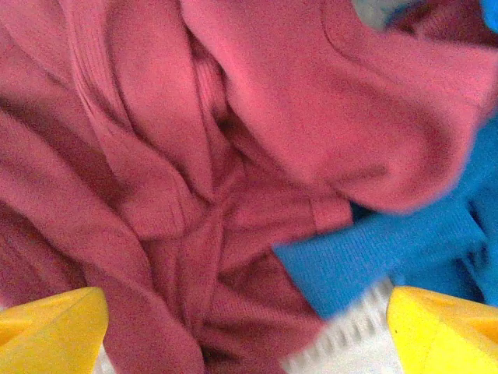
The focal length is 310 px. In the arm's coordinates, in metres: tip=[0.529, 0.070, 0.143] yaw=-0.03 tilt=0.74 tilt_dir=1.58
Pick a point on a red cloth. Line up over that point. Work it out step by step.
Red cloth: pixel (199, 128)
Where the gripper would land: (251, 291)
Error right in the image ≈ -0.020 m
Error up in the image ≈ 0.070 m
Image right, in the arm's axes = (cos(yaw), sin(yaw)) = (cos(-0.03), sin(-0.03)) = (1.000, -0.030)
Image up, in the arm's axes = (-sin(yaw), cos(yaw)) = (0.030, 1.000)
Move = error right * image right + error up * image up = -0.020 * (1.000, -0.030) + 0.070 * (0.030, 1.000) = (-0.018, 0.071) m
Target = tip + move = (0.529, 0.070) + (-0.018, 0.071) = (0.511, 0.141) m
Length of the move = sqrt((-0.018)^2 + 0.071^2) = 0.073 m
Lined up to begin with (within 0.02 m)? 0.073 >= 0.02, so no
